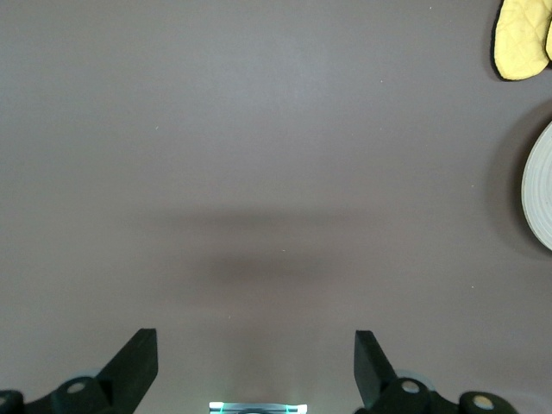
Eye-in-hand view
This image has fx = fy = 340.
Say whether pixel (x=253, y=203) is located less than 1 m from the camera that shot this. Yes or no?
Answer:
Yes.
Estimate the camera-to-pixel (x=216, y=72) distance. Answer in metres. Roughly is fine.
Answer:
0.52 m.
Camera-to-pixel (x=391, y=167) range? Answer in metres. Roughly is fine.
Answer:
0.57 m.
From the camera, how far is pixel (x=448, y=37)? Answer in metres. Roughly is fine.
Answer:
0.52 m.
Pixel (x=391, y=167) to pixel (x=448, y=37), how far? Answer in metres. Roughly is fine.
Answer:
0.22 m.
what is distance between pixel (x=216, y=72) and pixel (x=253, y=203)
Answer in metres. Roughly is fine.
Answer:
0.22 m.
